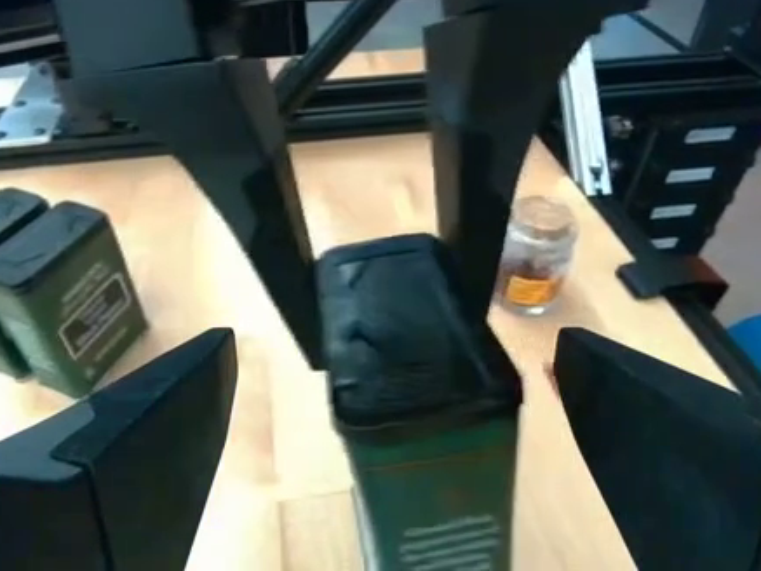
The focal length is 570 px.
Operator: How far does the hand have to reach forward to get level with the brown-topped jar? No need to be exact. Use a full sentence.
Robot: To be level with the brown-topped jar, the gripper must still advance 182 millimeters.
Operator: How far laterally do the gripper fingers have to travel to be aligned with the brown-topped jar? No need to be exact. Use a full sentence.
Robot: The TCP must translate sideways to align with the brown-topped jar, by 92 millimeters right.
